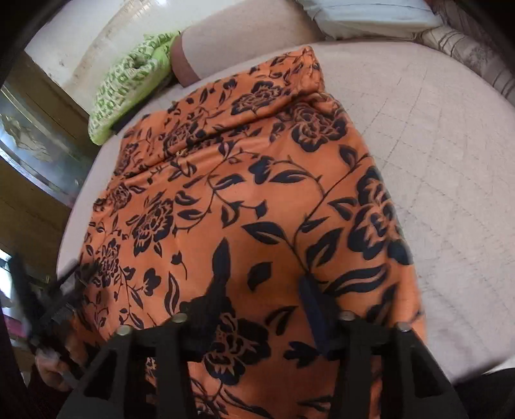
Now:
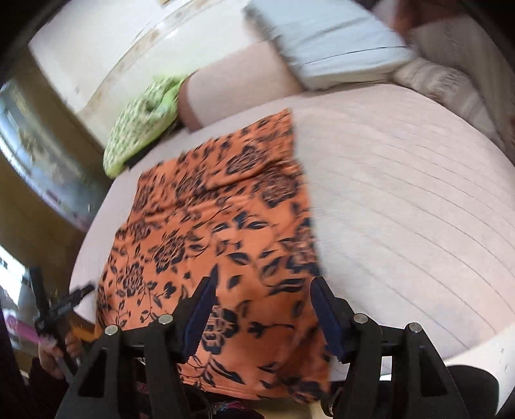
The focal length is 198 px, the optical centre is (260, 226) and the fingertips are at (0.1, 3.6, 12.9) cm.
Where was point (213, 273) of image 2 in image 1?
[218, 257]
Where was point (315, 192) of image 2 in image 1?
[367, 135]
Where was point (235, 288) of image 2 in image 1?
[262, 285]
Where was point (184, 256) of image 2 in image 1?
[172, 229]
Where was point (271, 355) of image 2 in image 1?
[321, 388]
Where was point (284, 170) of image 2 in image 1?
[318, 105]
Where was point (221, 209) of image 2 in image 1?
[227, 158]
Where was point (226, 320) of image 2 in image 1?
[246, 337]
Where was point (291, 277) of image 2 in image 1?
[363, 266]
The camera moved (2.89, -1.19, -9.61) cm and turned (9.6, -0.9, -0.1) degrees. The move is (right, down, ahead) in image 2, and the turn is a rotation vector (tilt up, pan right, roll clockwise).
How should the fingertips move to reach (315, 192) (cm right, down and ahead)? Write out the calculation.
Match in image 1: (367, 135)
Lens distortion: too large to triangulate
Depth by eye ≈ 26.2 cm
Right of the camera ≈ 7.5 cm
Down from the camera ≈ -4.6 cm
From the fingertips = (right, down, depth) − fingertips = (7.5, -4.6, 26.2) − (0.1, 3.6, 12.9) = (7.4, -8.2, 13.3) cm
If I closed now, would that point be between the fingertips? no
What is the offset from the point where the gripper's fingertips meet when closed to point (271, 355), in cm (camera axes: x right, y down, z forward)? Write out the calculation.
Match in image 1: (321, 388)
Lens distortion: too large to triangulate
Depth by eye ≈ 15.8 cm
Right of the camera ≈ 1.0 cm
Down from the camera ≈ 12.2 cm
From the fingertips = (right, down, depth) − fingertips = (1.0, 12.2, 15.8) − (0.1, 3.6, 12.9) = (0.9, 8.6, 2.9) cm
If I closed now, would that point be between the fingertips? no
